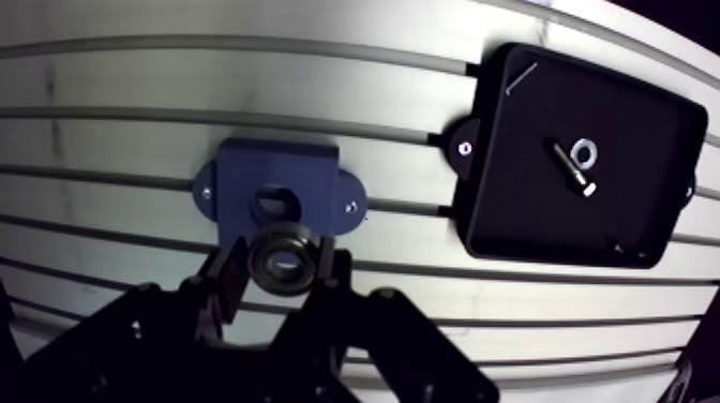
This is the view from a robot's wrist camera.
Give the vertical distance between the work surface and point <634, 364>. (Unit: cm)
0.0 cm

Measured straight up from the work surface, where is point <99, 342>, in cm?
18.0 cm

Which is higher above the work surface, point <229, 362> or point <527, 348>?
point <229, 362>

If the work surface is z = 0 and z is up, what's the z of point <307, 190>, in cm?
2.5 cm

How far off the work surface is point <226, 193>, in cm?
2.5 cm

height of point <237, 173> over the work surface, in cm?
2.5 cm

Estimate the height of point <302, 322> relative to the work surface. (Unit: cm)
17.3 cm

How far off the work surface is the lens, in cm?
25.7 cm

